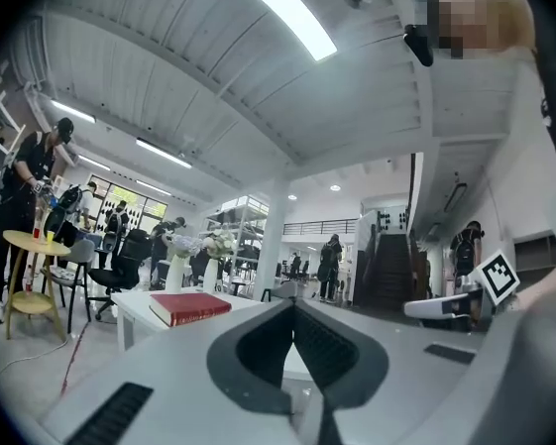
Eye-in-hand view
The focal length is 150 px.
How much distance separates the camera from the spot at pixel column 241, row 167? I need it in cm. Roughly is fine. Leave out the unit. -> 321
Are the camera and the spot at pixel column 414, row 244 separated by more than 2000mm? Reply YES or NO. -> YES
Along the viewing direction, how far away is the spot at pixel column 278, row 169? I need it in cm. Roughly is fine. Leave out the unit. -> 294
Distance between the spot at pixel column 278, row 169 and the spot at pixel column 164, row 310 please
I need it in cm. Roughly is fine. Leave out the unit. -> 292
